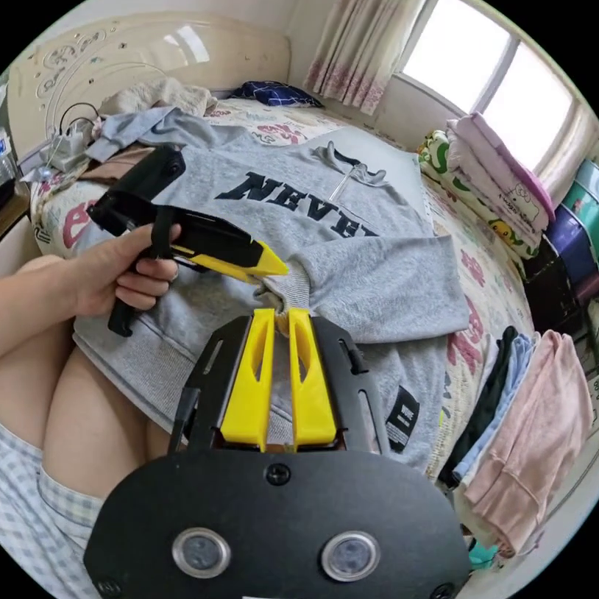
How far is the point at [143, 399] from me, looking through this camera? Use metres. 0.172 meters
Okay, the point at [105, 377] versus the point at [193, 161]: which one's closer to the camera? The point at [105, 377]
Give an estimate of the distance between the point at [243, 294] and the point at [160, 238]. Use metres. 0.130 meters
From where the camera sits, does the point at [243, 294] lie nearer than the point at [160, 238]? No
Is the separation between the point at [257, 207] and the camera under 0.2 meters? No
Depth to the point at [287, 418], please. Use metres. 0.209 meters
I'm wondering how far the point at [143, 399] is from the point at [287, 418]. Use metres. 0.166 meters
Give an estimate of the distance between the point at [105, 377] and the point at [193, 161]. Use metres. 0.483 meters
